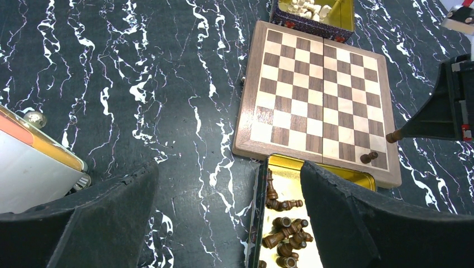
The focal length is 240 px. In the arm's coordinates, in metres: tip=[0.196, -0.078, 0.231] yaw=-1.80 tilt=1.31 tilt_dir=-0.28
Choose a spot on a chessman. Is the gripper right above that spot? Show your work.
Chessman: at (279, 206)
Where the gripper would land: (202, 210)
Error right in the image ≈ 0.110 m
Error up in the image ≈ 0.006 m
Image right, in the arm's axes = (cos(yaw), sin(yaw)) = (cos(-1.80), sin(-1.80)) = (-0.227, -0.974)
Image up, in the arm's axes = (-sin(yaw), cos(yaw)) = (0.974, -0.227)
Move = error right * image right + error up * image up = 0.110 * (-0.227, -0.974) + 0.006 * (0.974, -0.227) = (-0.019, -0.109) m
Goal = tip + move = (0.196, -0.078) + (-0.019, -0.109) = (0.177, -0.187) m
Length of the move = sqrt((-0.019)^2 + (-0.109)^2) = 0.111 m
Lined up (within 0.02 m)? 0.111 >= 0.02, so no
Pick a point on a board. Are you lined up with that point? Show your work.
Board: at (316, 114)
Where the gripper would land: (202, 210)
Error right in the image ≈ 0.188 m
Error up in the image ≈ 0.161 m
Image right, in the arm's axes = (cos(yaw), sin(yaw)) = (cos(-1.80), sin(-1.80)) = (-0.227, -0.974)
Image up, in the arm's axes = (-sin(yaw), cos(yaw)) = (0.974, -0.227)
Move = error right * image right + error up * image up = 0.188 * (-0.227, -0.974) + 0.161 * (0.974, -0.227) = (0.114, -0.220) m
Goal = tip + move = (0.196, -0.078) + (0.114, -0.220) = (0.310, -0.298) m
Length of the move = sqrt(0.114^2 + (-0.220)^2) = 0.248 m
Lined up (within 0.02 m)? 0.248 >= 0.02, so no
